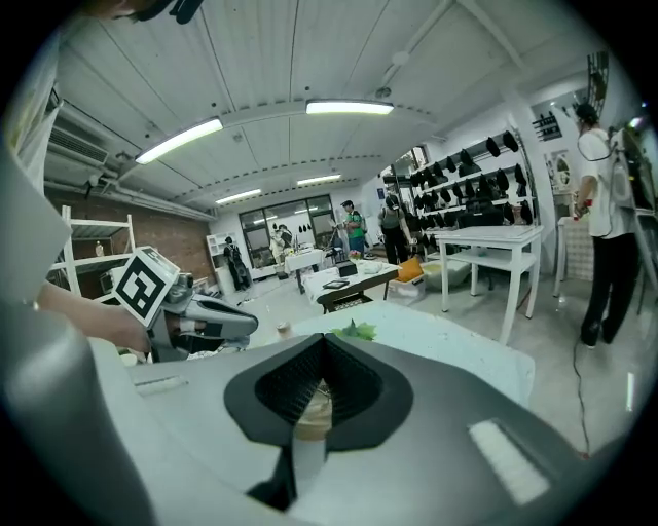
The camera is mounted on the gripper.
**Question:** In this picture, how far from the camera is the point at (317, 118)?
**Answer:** Approximately 192.8 centimeters

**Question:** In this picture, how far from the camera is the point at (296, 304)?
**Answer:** Approximately 249.5 centimeters

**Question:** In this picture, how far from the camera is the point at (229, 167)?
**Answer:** Approximately 262.5 centimeters

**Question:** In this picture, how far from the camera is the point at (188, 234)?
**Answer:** Approximately 344.9 centimeters

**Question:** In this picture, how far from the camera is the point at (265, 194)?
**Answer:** Approximately 438.3 centimeters

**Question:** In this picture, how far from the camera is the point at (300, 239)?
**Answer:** Approximately 470.8 centimeters

